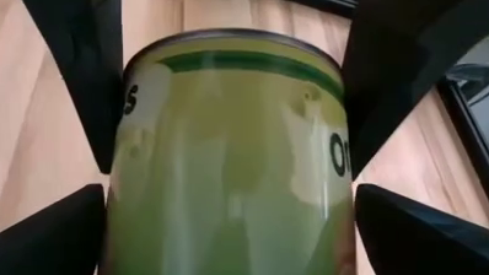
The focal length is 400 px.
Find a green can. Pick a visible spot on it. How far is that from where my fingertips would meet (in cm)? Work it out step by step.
Where the fingertips would meet: at (237, 198), depth ≈ 10.9 cm
Green can: at (230, 270), depth ≈ 7.7 cm
Ahead = object depth - fingertip depth = 7.7 - 10.9 = -3.2 cm
Right of the fingertips ≈ -0.5 cm
Down from the fingertips ≈ 0.8 cm
Distance = sqrt(ahead^2 + right^2 + down^2) = sqrt((-3.2)^2 + (-0.5)^2 + 0.8^2) = 3.3 cm
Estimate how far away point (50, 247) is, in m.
0.075
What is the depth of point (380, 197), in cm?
9.6
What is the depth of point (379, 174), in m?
0.439
